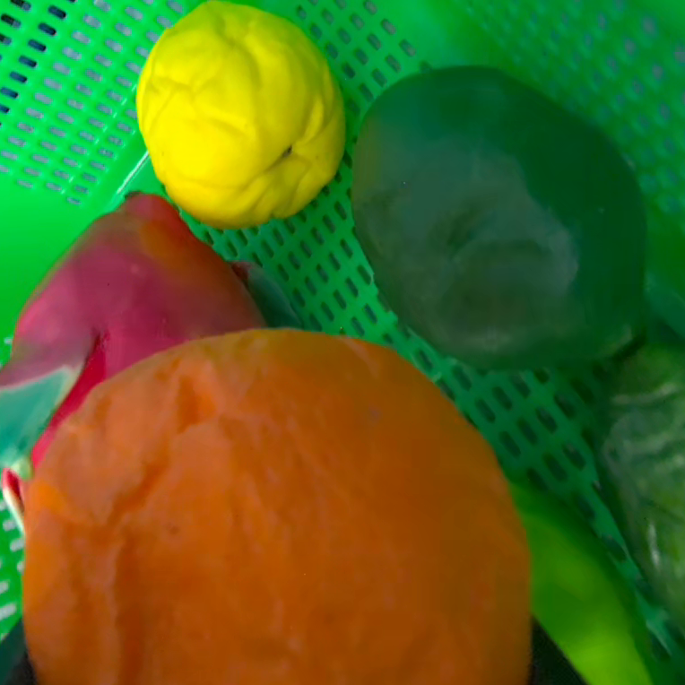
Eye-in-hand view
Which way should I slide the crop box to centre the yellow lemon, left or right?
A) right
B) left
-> B
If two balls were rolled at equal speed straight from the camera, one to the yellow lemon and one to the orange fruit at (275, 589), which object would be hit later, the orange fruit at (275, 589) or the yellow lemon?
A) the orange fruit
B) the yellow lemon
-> B
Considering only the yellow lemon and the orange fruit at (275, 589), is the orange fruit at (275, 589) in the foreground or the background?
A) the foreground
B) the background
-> A
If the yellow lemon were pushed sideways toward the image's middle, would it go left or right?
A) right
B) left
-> A
